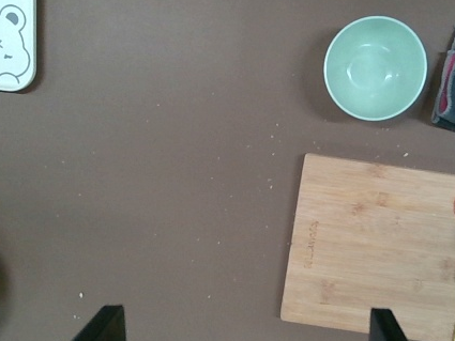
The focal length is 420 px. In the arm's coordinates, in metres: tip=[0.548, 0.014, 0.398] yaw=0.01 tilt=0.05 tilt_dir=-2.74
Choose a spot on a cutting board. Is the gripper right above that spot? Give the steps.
Cutting board: pixel (379, 239)
Where the gripper would land: (282, 171)
Offset right in the picture ≈ 0.130 m
Offset up in the picture ≈ -0.090 m
Picture right, in the arm's axes = (cos(yaw), sin(yaw)) = (cos(0.01), sin(0.01)) = (1.000, 0.010)
Picture up, in the arm's axes = (-sin(yaw), cos(yaw)) = (-0.010, 1.000)
Move = offset right × picture right + offset up × picture up = 0.130 × (1.000, 0.010) + (-0.090) × (-0.010, 1.000) = (0.131, -0.089) m
Target = tip + move = (0.548, 0.014) + (0.131, -0.089) = (0.679, -0.075) m
Length of the move = √(0.131² + (-0.089)²) = 0.158 m
Lined up (within 0.02 m)? 0.158 ≥ 0.02, so no
